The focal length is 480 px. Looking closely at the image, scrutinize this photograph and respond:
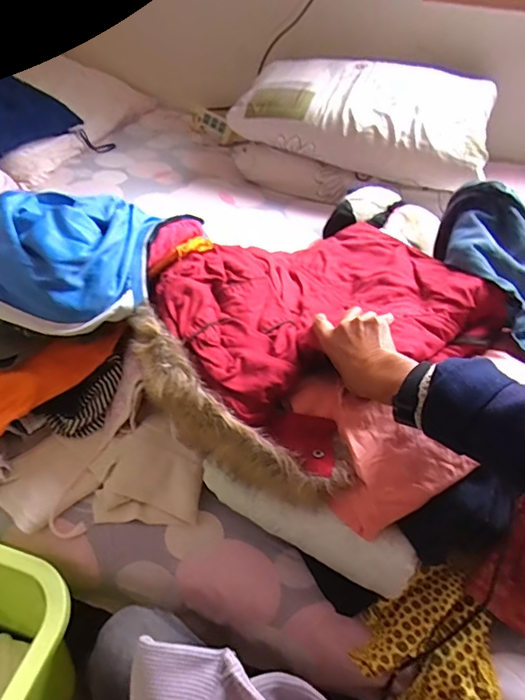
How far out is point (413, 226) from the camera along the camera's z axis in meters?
0.965

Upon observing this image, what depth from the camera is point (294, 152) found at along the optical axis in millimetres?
1180

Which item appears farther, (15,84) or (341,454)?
(15,84)

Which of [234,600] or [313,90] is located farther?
[313,90]

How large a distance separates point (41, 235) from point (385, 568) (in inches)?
21.89

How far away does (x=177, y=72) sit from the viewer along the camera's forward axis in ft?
5.048

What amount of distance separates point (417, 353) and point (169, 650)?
0.382m

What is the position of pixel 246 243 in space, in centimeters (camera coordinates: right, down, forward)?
(-3.9, -25.3, 114.4)

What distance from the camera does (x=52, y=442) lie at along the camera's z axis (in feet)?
2.258

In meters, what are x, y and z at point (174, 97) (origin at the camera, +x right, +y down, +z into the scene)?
(-0.294, -0.841, 1.602)

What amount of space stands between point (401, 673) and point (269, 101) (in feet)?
3.725

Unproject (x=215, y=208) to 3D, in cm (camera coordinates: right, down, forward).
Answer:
(-11.8, -35.1, 119.3)

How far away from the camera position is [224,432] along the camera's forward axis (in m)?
0.550

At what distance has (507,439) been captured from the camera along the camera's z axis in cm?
38.2

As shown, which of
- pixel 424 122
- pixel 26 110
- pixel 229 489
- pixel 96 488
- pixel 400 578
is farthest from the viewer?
pixel 26 110

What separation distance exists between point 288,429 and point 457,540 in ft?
0.716

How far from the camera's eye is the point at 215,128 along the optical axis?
1425 millimetres

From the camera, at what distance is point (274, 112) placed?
1144 millimetres

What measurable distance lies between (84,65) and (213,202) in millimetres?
742

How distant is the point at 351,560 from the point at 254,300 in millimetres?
342

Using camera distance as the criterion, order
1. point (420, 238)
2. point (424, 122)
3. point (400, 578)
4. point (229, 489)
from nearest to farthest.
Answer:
point (400, 578) < point (229, 489) < point (420, 238) < point (424, 122)

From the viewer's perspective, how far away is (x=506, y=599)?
20.99 inches

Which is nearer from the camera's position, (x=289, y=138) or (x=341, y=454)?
(x=341, y=454)
